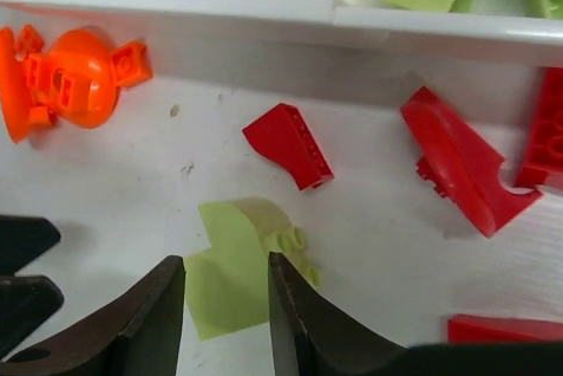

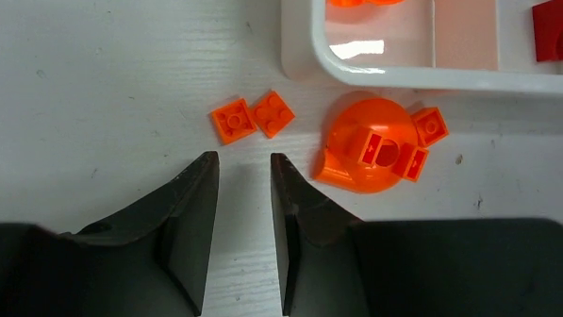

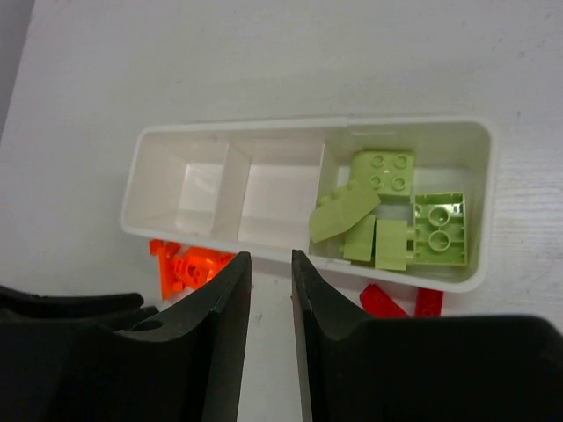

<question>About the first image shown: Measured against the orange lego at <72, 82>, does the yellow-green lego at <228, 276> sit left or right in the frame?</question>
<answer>Right</answer>
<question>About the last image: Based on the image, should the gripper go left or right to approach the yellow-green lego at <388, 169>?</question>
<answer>Right</answer>
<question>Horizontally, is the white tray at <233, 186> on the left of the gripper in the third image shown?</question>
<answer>Yes</answer>
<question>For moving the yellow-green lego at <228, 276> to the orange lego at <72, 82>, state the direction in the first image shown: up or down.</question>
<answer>Up</answer>
